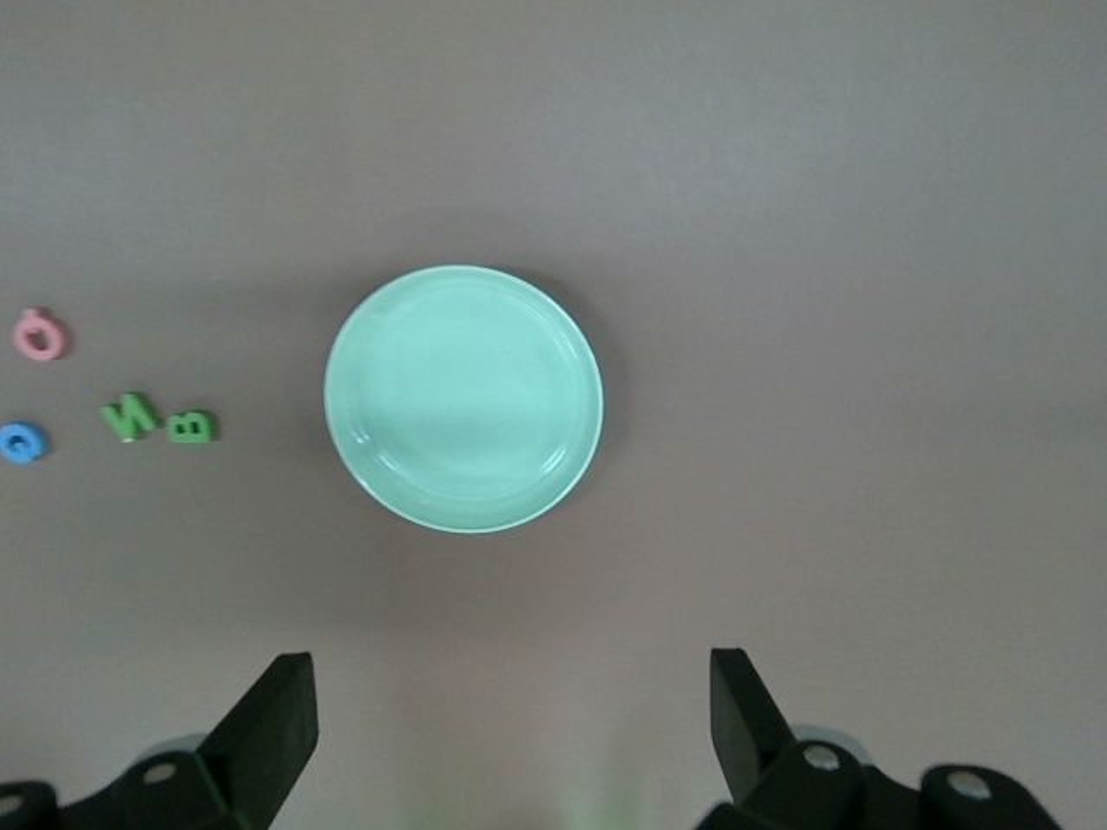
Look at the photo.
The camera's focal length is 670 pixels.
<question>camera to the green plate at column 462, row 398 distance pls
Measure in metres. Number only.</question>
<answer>0.500</answer>
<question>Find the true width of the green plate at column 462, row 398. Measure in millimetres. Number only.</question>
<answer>197</answer>
